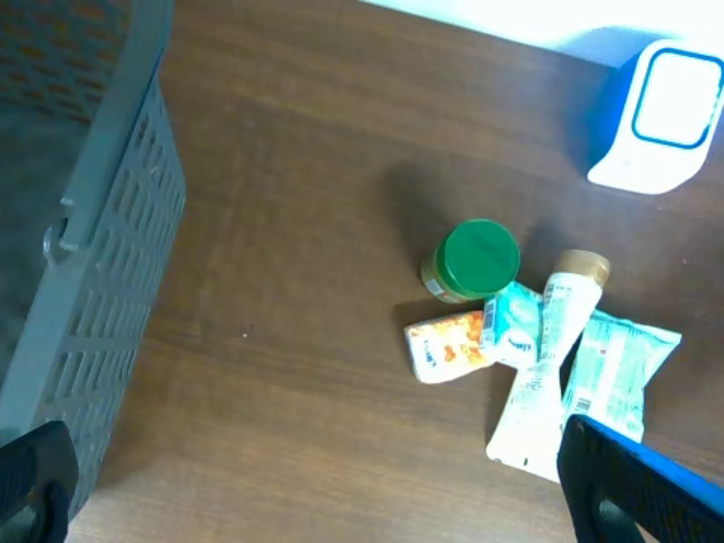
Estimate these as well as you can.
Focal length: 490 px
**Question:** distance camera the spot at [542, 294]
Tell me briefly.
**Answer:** Estimated at 51.7cm.

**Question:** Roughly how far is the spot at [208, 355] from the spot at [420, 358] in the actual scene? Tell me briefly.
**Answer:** Close to 20.3cm.

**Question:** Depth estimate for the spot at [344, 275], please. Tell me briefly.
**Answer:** It's about 49.7cm away.

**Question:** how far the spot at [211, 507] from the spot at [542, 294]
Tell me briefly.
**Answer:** It's about 38.5cm.

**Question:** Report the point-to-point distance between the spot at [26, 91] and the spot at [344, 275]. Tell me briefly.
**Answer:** Approximately 34.1cm.

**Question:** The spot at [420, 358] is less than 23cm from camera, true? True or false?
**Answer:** False

